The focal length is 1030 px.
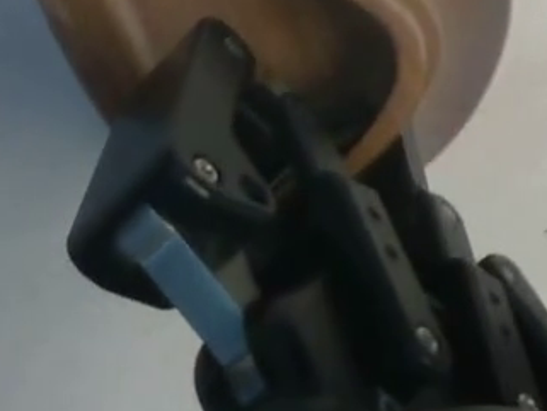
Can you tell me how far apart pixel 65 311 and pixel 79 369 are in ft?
0.106

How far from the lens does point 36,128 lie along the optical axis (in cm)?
34.3

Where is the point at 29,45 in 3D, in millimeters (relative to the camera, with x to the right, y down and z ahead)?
(-76, -50, 326)

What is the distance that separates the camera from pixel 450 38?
0.318m

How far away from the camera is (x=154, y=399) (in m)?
0.434

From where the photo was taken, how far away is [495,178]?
42.2 centimetres

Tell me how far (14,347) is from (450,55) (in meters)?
0.197

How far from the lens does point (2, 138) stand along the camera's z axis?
0.341 m

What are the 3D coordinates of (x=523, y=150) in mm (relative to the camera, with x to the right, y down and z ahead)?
(98, -21, 418)

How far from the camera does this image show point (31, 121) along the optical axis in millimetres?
341

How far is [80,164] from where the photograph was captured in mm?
356

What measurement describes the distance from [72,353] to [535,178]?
0.200 metres

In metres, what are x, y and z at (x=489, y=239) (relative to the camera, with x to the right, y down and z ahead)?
(0.090, 0.015, 0.440)

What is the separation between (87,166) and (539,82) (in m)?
0.172

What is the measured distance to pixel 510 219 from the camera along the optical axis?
43.8cm

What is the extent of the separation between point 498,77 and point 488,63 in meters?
0.081

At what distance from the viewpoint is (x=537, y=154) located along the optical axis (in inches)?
16.60
